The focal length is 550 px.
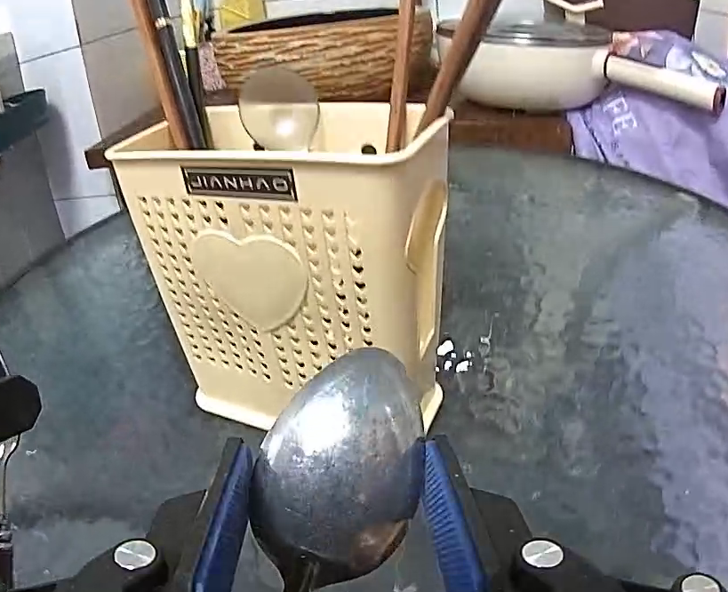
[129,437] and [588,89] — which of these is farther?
[588,89]

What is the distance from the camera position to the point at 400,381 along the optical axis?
0.422 feet

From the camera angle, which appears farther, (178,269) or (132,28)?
(132,28)

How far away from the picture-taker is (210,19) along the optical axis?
1.07 metres

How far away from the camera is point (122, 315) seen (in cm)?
40.1

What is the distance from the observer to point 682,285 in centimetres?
37.4

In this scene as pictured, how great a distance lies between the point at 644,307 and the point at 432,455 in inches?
11.96

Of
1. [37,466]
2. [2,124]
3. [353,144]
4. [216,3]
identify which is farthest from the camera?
[216,3]

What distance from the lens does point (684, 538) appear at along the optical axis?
0.20m

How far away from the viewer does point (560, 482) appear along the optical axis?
0.24m

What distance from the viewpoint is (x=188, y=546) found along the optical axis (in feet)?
0.26

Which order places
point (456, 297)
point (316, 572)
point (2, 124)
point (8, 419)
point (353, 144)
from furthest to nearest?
point (2, 124) → point (456, 297) → point (353, 144) → point (8, 419) → point (316, 572)

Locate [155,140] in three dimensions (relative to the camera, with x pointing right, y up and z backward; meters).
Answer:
(-0.103, 0.078, -0.250)

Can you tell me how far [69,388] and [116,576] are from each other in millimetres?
309

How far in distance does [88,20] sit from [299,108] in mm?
849

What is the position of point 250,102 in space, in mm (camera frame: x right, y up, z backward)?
(-52, 89, -238)

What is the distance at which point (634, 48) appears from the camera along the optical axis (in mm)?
706

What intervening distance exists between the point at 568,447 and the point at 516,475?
34mm

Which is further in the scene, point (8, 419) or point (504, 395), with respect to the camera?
point (504, 395)

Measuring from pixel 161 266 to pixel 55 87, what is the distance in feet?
2.80

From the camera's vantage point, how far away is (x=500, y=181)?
0.56 m

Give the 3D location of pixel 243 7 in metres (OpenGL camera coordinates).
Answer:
(-0.253, 0.626, -1.048)

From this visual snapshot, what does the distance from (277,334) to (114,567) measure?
0.18 metres
